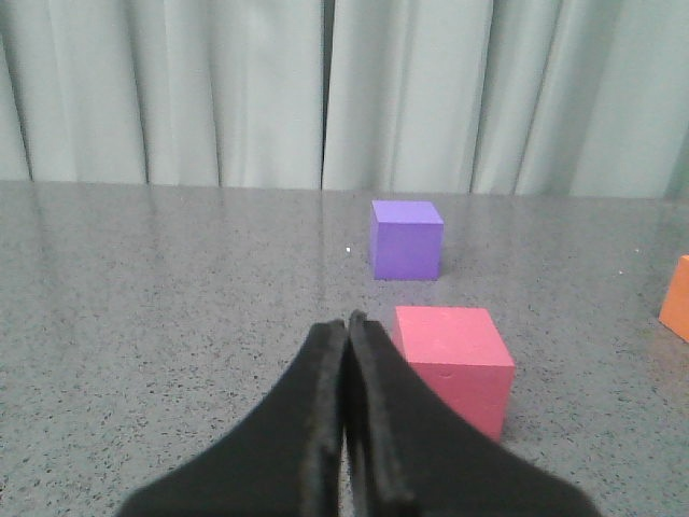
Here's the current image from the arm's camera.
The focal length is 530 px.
**Question:** From where the camera sits, does pixel (280,363) lie nearer than pixel (55,193)? Answer yes or no.
**Answer:** yes

**Question:** From this vantage point, how far off is pixel (331,29)?
**Answer:** About 680 millimetres.

**Question:** How far into the scene is pixel (106,368), counting from the camera?
**Answer:** That's 369 millimetres.

**Question:** Estimate the distance that separates pixel (331,29) and pixel (280,419).
**Answer:** It's about 669 millimetres.

